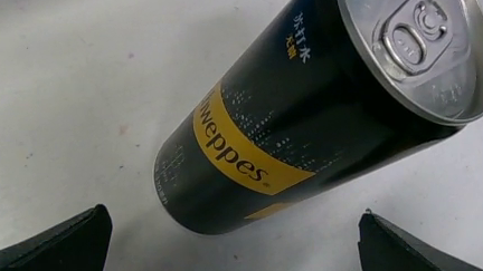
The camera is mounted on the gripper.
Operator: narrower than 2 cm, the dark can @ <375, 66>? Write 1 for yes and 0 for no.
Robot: 0
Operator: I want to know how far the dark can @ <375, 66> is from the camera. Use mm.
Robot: About 94 mm from the camera.
